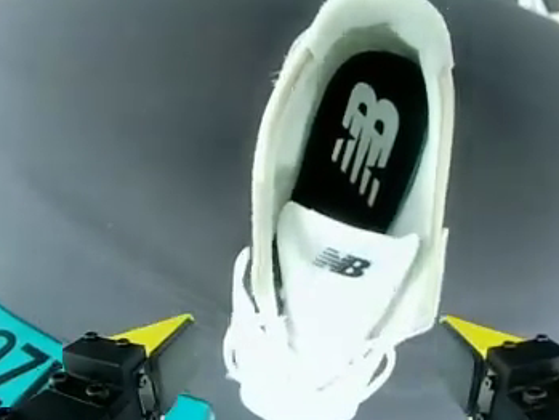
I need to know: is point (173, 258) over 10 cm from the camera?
yep
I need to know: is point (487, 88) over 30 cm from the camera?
nope
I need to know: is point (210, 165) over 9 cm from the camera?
yep
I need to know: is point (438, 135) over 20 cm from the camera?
nope
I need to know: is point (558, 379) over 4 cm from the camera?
yep
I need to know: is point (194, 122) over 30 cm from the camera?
nope
